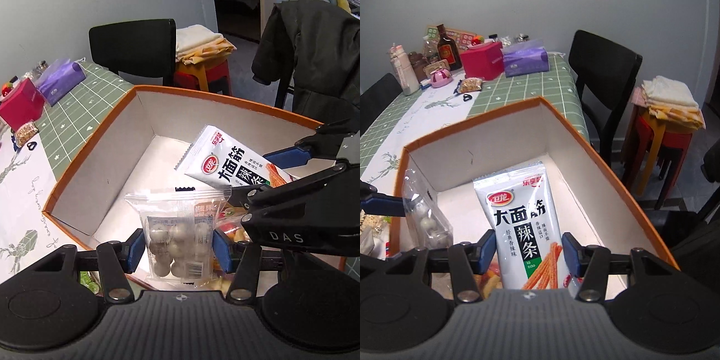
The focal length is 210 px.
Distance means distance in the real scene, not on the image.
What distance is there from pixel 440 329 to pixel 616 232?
7.49 inches

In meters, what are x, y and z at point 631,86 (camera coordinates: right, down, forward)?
(0.219, -0.222, 0.422)

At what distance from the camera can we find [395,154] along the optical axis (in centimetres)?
44.6

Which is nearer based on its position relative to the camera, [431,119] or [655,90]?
[431,119]

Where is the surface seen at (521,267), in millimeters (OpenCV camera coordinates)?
(-12, 60, 135)

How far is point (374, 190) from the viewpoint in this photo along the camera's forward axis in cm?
12.7

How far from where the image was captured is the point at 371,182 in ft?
1.27

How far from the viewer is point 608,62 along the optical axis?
491 millimetres

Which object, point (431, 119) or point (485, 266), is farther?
point (431, 119)

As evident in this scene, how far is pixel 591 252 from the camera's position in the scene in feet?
0.32

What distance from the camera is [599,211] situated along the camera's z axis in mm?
228

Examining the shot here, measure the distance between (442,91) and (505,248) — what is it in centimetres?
73.7

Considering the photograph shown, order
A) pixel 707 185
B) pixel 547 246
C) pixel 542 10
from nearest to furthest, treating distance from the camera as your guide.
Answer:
pixel 547 246
pixel 542 10
pixel 707 185

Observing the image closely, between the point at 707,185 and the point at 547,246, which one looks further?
the point at 707,185

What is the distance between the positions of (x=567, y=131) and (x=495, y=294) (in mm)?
210

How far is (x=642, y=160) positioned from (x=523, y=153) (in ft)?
2.85

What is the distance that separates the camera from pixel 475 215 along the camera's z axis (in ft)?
0.98

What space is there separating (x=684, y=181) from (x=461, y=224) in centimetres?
142.9

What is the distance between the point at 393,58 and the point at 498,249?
0.93 m

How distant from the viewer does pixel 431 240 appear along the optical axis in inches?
5.52

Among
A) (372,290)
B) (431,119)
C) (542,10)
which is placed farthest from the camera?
(542,10)

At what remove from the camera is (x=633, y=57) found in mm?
386

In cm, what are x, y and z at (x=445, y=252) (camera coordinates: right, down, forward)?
(-4.4, 3.4, 8.6)
